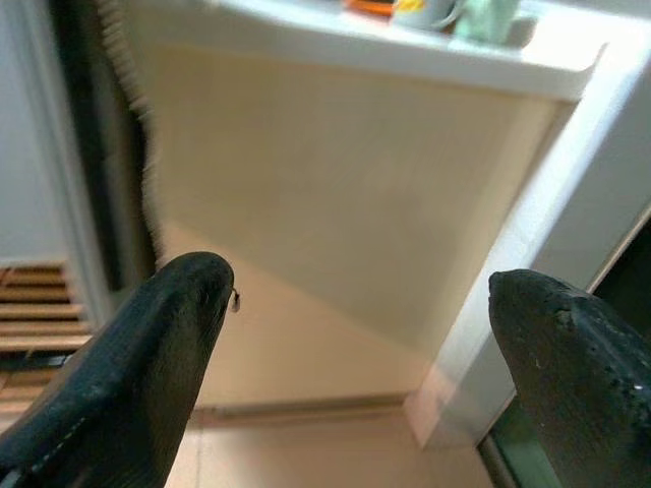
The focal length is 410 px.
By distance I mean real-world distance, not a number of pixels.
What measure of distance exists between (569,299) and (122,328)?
78 millimetres

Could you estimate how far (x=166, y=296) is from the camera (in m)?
0.074

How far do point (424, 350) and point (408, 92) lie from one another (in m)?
0.517

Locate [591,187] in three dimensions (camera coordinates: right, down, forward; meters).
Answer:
(0.339, -0.066, 0.520)

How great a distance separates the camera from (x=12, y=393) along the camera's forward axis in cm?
81.6

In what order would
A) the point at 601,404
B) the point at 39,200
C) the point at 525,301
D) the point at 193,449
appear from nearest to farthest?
the point at 601,404 < the point at 525,301 < the point at 39,200 < the point at 193,449

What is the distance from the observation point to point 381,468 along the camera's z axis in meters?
0.854

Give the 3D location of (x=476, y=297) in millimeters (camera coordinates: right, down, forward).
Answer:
(253, 98, 689)

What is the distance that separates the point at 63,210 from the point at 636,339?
216mm

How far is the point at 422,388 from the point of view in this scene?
0.851 m

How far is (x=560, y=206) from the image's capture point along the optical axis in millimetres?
536

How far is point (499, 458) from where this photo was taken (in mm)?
887

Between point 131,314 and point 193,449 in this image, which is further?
point 193,449

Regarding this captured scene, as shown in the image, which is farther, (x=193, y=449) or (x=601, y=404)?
(x=193, y=449)

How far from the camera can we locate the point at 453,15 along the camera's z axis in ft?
1.824

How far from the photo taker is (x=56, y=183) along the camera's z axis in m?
0.183

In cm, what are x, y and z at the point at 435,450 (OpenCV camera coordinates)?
(24.0, 46.4, 89.4)

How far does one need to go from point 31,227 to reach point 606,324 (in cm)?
24.7

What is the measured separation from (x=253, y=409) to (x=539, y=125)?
2.360 feet

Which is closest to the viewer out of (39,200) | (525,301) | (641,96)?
(525,301)

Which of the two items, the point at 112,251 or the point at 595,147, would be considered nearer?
the point at 112,251

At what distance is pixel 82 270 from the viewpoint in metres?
0.210

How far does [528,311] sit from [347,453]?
89.6 centimetres
